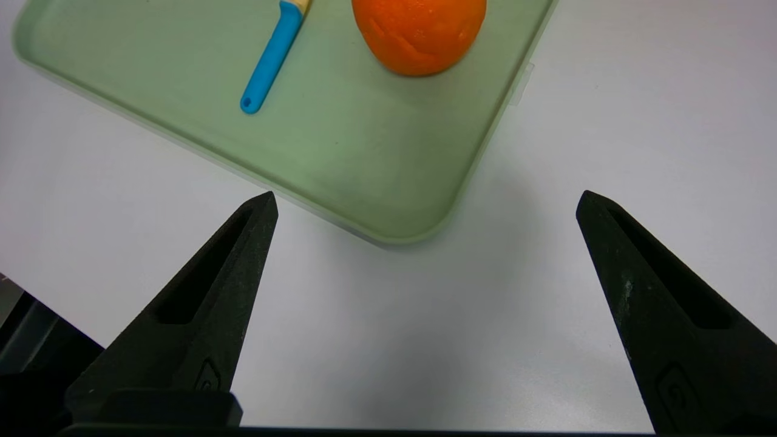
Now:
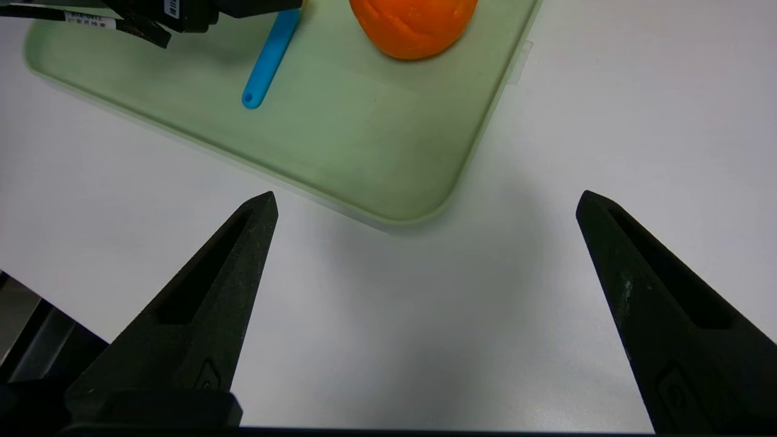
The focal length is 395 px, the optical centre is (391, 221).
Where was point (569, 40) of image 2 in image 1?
[571, 65]
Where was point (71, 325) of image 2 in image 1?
[55, 318]
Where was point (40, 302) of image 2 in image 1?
[22, 296]
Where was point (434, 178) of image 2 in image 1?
[432, 196]
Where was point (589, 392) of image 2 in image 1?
[573, 414]
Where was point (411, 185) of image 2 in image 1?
[409, 202]
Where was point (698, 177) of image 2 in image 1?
[688, 209]
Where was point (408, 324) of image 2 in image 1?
[400, 340]
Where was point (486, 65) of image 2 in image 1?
[488, 84]
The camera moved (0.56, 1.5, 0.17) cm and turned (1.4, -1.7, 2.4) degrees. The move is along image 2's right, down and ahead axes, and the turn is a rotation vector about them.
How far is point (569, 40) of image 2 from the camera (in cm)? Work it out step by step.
Same point in image 1: (571, 65)
Lens distortion: small
Corrected for the turn = (571, 65) rotated by (-1.4, 1.7, -2.4) degrees = (577, 66)
Disparity in y = 66 − 40 = 26 px
Pixels from centre = 66 − 221 = -155 px
Depth = (focal length × move down − pixels from centre × move ahead) ÷ disparity = (395 × 1.5 − (-155) × 0.17) ÷ 26 = (592.5 − (-26.35)) ÷ 26 = 618.85 ÷ 26 = 23.8 cm
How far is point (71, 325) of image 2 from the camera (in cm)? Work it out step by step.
Same point in image 1: (55, 318)
Lens distortion: small
Corrected for the turn = (55, 318) rotated by (-1.4, 1.7, -2.4) degrees = (77, 339)
Disparity in y = 339 − 325 = 14 px
Pixels from centre = 339 − 221 = 118 px
Depth = (focal length × move down − pixels from centre × move ahead) ÷ disparity = (395 × 1.5 − 118 × 0.17) ÷ 14 = (592.5 − 20.06) ÷ 14 = 572.44 ÷ 14 = 40.9 cm
